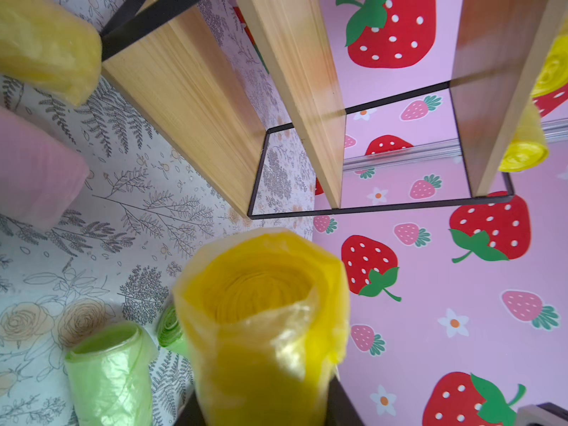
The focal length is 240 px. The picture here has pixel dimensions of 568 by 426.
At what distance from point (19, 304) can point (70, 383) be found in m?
0.08

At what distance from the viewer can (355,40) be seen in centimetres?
51.6

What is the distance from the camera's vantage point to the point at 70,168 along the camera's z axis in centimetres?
16.3

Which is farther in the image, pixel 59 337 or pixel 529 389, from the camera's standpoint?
pixel 529 389

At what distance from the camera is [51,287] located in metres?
0.18

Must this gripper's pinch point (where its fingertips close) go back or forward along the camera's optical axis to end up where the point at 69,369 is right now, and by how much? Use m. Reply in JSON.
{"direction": "forward", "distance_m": 0.078}

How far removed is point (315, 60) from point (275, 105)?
0.30 meters

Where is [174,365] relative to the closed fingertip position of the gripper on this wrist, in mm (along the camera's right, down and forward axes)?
(-129, 119, 183)

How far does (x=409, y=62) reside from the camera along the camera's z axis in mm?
546

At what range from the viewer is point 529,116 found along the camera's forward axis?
0.26m

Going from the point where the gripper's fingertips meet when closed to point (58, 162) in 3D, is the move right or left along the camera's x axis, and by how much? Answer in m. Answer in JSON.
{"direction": "left", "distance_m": 0.151}

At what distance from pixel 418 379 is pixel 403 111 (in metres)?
0.63

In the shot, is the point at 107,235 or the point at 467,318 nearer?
the point at 107,235

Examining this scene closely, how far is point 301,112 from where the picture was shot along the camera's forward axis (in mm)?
234

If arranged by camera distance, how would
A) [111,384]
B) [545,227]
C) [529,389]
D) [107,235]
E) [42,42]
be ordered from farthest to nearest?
[545,227]
[529,389]
[107,235]
[111,384]
[42,42]

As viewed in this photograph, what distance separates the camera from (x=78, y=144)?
207mm

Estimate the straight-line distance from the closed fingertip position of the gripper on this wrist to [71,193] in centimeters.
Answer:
17.5

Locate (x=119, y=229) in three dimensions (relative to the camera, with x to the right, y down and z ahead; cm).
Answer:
(-16.6, 1.6, 23.2)

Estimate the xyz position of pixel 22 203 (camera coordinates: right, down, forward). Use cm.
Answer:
(-16.4, -0.6, 14.1)

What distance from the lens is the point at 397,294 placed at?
658mm

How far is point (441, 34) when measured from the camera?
0.49 m

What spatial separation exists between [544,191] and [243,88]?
74.3cm

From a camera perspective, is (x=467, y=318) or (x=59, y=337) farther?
(x=467, y=318)

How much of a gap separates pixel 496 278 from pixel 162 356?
2.360 feet

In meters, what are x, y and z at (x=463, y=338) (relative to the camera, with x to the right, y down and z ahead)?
(0.420, 0.278, 0.572)

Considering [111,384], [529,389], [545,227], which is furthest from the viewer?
[545,227]

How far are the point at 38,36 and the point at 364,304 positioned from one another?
2.450ft
